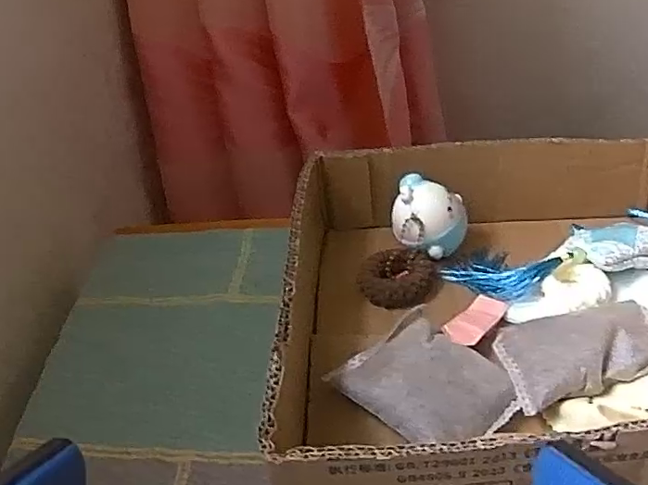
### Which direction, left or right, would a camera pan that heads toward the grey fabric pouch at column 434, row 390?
Right.

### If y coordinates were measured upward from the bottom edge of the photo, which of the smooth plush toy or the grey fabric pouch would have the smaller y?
The grey fabric pouch.

